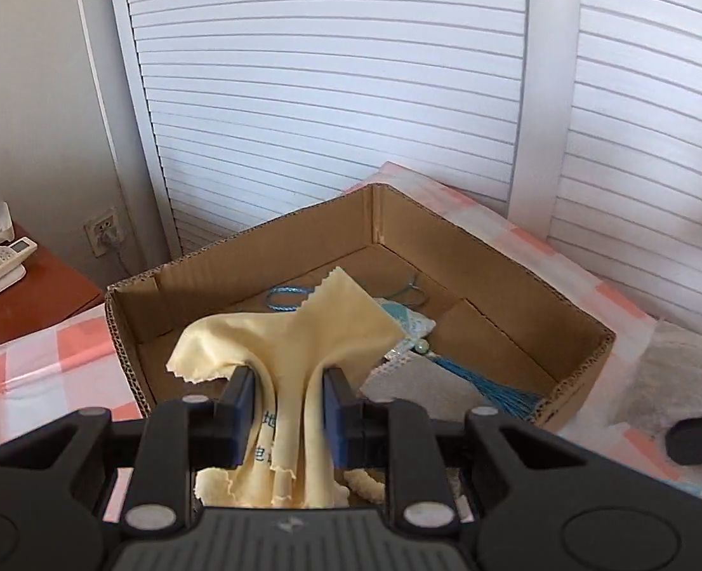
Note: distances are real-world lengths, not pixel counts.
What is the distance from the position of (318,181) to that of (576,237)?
386 millimetres

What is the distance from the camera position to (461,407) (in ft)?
0.907

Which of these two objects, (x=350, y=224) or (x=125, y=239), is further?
(x=125, y=239)

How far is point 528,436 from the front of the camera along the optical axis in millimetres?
87

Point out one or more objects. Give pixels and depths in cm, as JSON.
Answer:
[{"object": "yellow cloth", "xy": [295, 329], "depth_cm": 16.9}]

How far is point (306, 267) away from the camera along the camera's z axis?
0.411 metres

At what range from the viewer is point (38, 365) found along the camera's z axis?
33.8 centimetres

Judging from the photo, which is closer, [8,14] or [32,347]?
[32,347]

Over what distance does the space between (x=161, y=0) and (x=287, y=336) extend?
0.751 meters

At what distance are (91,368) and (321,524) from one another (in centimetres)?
34.9

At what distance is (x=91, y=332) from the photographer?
1.217 feet

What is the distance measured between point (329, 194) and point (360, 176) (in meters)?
0.070

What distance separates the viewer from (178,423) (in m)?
0.087

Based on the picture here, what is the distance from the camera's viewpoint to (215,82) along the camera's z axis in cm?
69.5

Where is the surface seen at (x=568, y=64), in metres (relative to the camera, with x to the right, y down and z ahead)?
(0.211, -0.202, 0.377)

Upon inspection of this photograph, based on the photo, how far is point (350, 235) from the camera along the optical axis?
426 mm

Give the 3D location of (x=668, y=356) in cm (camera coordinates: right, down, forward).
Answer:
(27.1, 6.2, 33.3)

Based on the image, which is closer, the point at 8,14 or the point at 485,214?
the point at 485,214
